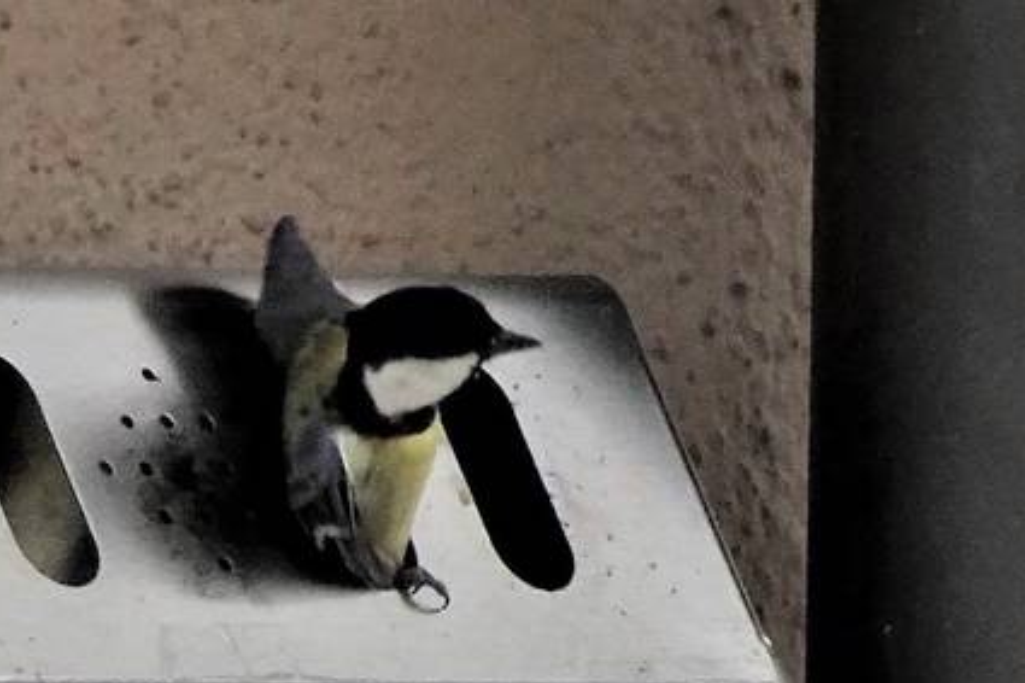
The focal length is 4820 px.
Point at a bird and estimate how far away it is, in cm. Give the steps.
Position in the image: (365, 406)
Endpoints: (295, 218), (384, 585)
Size in the image = √((384 − 295)² + (585 − 218)²) = 378 px
Real size ≈ 7.2 cm
Distance from the camera = focal length × real size / size in the image = 4820 × 7.2 / 378 = 91.8 cm
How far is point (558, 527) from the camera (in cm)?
95.7
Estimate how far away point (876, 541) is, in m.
0.973
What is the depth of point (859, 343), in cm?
98.1
